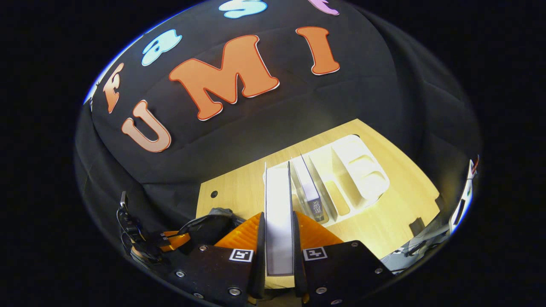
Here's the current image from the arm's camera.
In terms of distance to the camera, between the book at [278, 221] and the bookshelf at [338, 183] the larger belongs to the bookshelf.
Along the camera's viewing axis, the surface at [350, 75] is 0.487 m out.
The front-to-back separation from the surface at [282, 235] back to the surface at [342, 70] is 0.349 m.
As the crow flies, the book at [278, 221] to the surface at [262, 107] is 0.528 m.
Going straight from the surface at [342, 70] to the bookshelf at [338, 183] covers 0.580 m.
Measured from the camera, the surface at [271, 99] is 0.530 m away.
